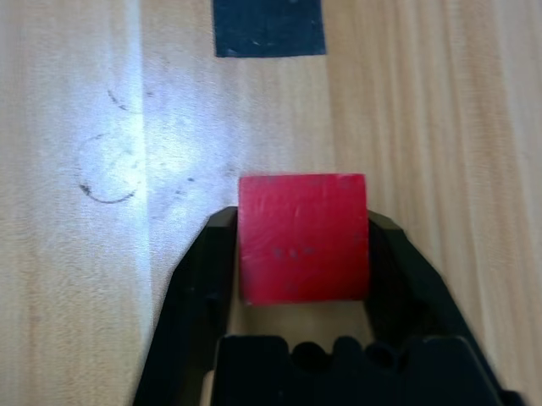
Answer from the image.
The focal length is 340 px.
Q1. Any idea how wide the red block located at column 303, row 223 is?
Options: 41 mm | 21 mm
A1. 41 mm

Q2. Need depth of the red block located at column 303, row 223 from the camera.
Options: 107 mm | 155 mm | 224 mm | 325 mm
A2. 107 mm

